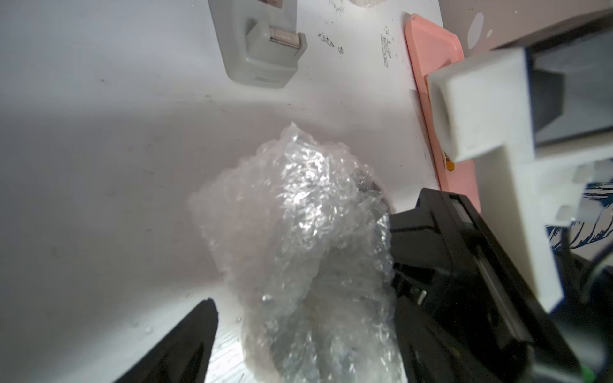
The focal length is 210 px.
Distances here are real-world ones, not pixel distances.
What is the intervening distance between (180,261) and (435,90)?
5.88 inches

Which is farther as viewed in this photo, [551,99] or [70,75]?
[70,75]

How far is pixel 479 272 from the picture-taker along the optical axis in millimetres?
95

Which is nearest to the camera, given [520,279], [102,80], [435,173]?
[520,279]

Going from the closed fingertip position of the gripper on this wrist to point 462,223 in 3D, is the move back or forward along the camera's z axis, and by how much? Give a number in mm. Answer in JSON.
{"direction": "forward", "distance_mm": 22}

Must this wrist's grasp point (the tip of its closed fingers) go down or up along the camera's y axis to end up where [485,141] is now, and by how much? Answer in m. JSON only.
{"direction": "up", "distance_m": 0.065}

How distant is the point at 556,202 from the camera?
79 millimetres

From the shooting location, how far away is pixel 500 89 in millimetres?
65

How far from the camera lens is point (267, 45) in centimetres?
13.5

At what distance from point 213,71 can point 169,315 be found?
145mm

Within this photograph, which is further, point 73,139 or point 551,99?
point 73,139

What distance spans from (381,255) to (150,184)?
0.13 metres

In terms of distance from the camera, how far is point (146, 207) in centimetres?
11.8

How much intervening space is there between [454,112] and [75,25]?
0.585 ft

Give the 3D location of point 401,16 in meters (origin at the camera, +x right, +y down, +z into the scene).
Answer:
(0.160, -0.266, 0.355)

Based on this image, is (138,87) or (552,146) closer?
(552,146)

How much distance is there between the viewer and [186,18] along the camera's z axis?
142 millimetres

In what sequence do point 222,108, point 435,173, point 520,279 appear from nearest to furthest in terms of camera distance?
point 520,279 → point 222,108 → point 435,173

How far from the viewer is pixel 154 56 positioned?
5.03 inches

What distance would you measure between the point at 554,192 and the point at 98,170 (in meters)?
0.20

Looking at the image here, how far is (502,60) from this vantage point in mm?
62

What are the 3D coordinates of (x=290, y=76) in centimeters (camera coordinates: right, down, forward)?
(-1.2, -8.2, 16.9)

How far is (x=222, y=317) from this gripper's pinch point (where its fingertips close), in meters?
0.07

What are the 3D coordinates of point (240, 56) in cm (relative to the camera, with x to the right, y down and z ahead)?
(-4.2, -8.0, 13.9)

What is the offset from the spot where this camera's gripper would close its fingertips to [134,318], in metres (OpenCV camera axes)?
(-0.088, 0.013, 0.015)

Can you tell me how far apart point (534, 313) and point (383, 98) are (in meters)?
0.26

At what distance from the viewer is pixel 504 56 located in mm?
62
